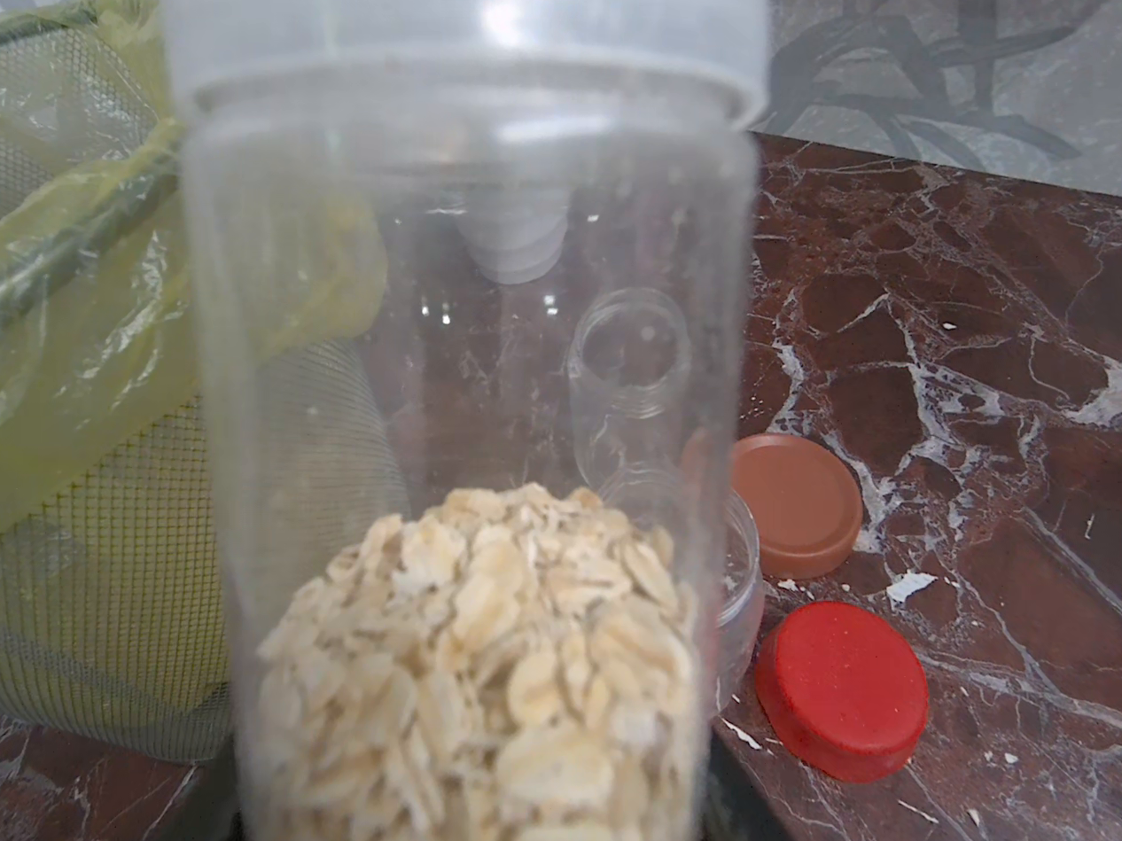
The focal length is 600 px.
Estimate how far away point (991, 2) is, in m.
0.51
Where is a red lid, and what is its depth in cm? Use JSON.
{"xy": [843, 688], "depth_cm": 27.5}
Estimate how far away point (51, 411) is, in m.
0.14
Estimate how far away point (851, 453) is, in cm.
38.4
